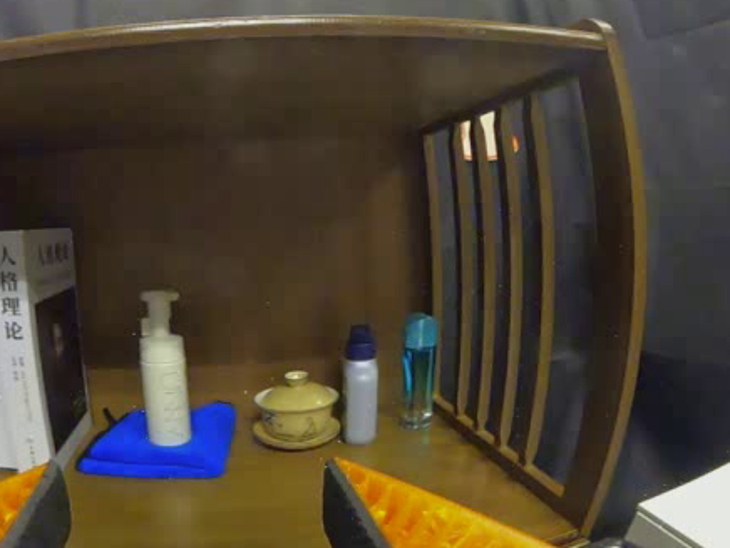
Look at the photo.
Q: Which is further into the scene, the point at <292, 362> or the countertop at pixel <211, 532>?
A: The point at <292, 362>.
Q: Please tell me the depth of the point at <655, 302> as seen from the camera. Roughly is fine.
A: Approx. 108 centimetres.
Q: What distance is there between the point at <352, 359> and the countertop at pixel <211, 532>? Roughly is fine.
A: Approx. 23 centimetres.
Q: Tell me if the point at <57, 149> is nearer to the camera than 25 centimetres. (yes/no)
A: No.
